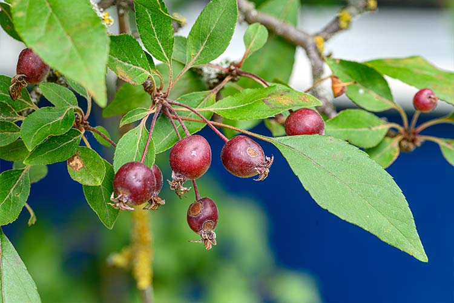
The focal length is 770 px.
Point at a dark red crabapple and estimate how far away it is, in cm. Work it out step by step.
Pixel: (189, 161)
Opposite edges: (175, 191), (201, 136)
Span in pixels = √((201 - 175)² + (191 - 136)²) = 61 px
True span ≈ 2.1 cm
Depth = focal length · true span / span in pixels = 770 · 2.1 / 61 = 26.5 cm
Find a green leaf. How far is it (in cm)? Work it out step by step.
Pixel: (352, 188)
Opposite edges: (264, 137), (426, 256)
Span in pixels = √((426 - 264)² + (256 - 137)²) = 201 px
True span ≈ 7.1 cm
Depth = focal length · true span / span in pixels = 770 · 7.1 / 201 = 27.2 cm
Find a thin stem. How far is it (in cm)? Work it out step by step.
Pixel: (201, 117)
Opposite edges: (167, 99), (228, 139)
Span in pixels = √((228 - 167)² + (139 - 99)²) = 73 px
True span ≈ 2.7 cm
Depth = focal length · true span / span in pixels = 770 · 2.7 / 73 = 28.5 cm
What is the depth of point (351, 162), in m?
0.279
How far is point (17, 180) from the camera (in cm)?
29.7
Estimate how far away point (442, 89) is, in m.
0.377
